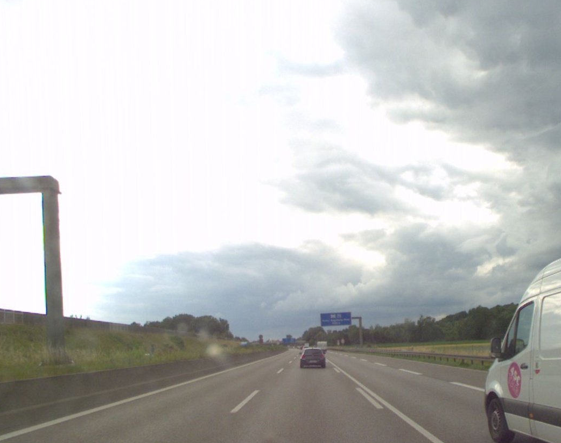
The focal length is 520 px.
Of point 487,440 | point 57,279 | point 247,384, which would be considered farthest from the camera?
point 247,384

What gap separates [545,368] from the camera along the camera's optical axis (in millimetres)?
6018

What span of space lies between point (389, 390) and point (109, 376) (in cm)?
893

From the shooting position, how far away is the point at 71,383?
43.5 feet

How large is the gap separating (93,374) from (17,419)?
4.29 metres

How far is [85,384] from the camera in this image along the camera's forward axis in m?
14.1

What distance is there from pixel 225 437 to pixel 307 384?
1228 cm

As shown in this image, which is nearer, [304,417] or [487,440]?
[487,440]

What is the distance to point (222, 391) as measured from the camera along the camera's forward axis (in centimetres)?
1753

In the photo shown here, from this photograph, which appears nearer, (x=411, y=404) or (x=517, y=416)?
(x=517, y=416)

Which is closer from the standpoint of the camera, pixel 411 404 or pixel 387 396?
pixel 411 404

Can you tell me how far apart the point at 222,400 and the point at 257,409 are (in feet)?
8.52

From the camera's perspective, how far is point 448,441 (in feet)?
24.4

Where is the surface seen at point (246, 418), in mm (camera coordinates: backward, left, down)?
(-10548, 740, 4132)

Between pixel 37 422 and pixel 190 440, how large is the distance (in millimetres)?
4659

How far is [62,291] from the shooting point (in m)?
17.7

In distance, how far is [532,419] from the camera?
621cm

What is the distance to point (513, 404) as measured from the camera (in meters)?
6.86

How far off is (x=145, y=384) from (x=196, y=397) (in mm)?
3924

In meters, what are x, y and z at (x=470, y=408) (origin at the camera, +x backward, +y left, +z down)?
(-11.32, -4.41, 4.23)

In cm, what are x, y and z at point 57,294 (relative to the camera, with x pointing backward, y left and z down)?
(-1739, 732, 248)

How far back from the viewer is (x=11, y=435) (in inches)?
355

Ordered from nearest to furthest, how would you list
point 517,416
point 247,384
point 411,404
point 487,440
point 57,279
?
point 517,416, point 487,440, point 411,404, point 57,279, point 247,384
